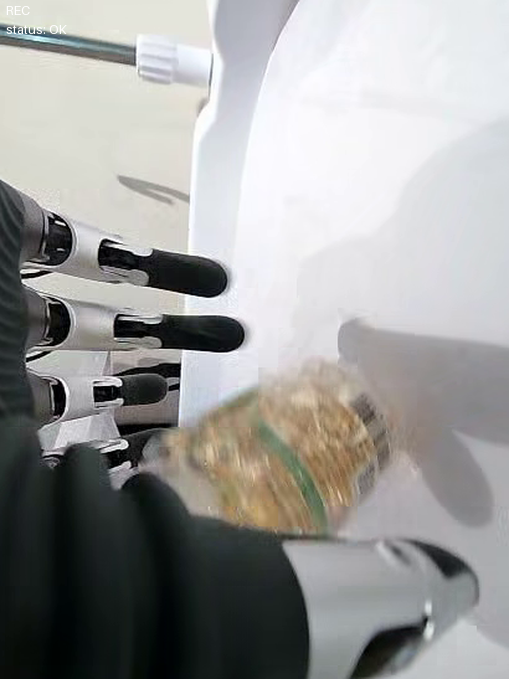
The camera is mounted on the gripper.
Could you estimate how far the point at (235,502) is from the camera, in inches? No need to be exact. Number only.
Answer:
4
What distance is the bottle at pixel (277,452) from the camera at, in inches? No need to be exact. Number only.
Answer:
4
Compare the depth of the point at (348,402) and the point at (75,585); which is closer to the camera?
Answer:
point at (75,585)
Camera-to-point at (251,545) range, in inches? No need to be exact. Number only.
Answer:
2
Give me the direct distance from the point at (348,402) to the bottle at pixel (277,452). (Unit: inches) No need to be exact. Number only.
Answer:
1
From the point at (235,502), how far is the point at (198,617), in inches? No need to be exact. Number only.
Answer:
2
